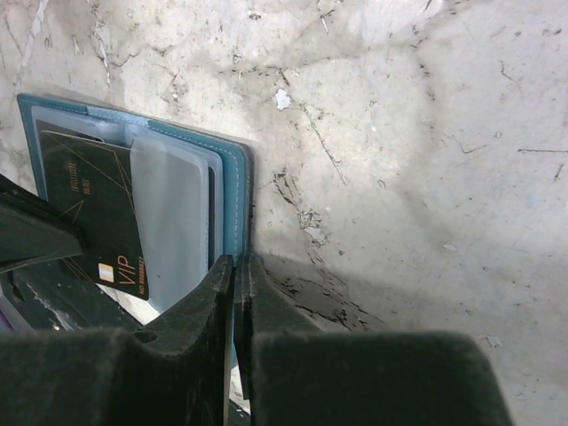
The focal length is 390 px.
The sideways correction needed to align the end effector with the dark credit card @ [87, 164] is 7.3 centimeters left.
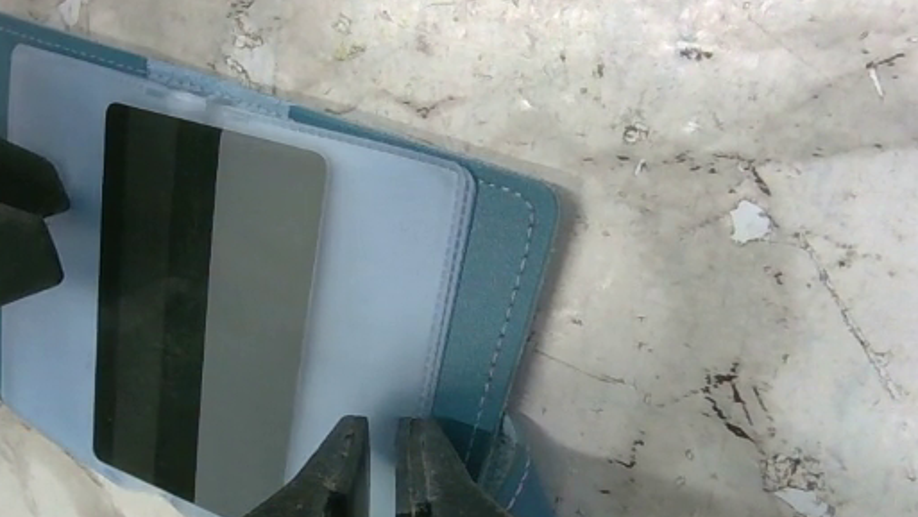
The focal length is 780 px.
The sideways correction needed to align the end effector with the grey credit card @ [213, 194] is 3.7 centimeters left.
